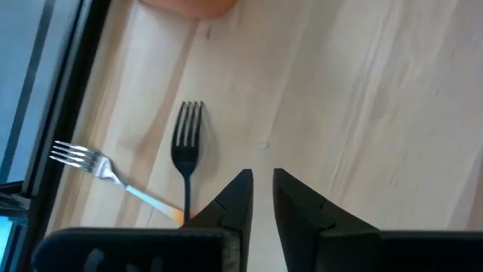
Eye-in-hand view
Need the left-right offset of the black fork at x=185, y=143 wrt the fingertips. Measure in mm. left: 58 millimeters
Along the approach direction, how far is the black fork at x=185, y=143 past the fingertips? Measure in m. approximately 0.089 meters
